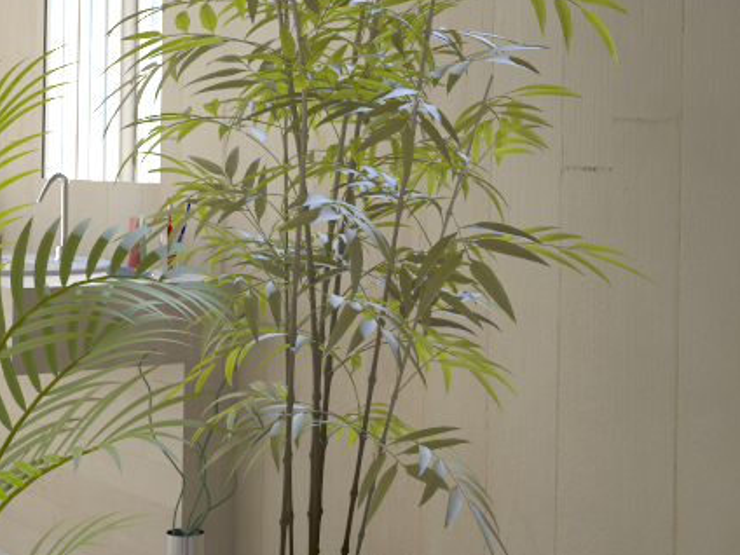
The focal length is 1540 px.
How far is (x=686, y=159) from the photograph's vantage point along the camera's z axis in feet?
7.83

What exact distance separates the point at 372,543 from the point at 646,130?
1.07m

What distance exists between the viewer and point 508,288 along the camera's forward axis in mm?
2723

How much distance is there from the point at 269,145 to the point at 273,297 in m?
1.19

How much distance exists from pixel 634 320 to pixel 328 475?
921mm

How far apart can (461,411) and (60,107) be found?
5.84 feet

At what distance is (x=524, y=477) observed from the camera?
2709mm

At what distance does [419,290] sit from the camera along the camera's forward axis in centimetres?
216

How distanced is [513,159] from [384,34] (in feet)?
1.94

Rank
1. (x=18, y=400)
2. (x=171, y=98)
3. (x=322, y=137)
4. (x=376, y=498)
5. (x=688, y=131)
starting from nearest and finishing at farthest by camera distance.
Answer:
1. (x=18, y=400)
2. (x=376, y=498)
3. (x=688, y=131)
4. (x=322, y=137)
5. (x=171, y=98)

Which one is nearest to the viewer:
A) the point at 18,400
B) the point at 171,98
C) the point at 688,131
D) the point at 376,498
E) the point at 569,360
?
the point at 18,400

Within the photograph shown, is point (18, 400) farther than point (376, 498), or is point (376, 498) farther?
point (376, 498)

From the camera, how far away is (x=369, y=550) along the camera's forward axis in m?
3.08

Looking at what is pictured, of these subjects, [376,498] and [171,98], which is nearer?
[376,498]

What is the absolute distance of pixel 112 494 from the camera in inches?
143

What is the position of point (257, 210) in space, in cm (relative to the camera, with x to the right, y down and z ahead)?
(-17, -10, 234)

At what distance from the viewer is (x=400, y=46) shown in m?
1.99

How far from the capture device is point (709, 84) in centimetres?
234

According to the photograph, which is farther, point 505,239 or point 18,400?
point 505,239

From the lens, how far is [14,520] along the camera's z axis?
4080 millimetres

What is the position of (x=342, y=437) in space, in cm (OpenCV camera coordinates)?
(-5, 32, 314)

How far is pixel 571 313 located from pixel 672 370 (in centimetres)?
24

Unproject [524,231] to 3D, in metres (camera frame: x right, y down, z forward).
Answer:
(0.22, -0.07, 2.16)
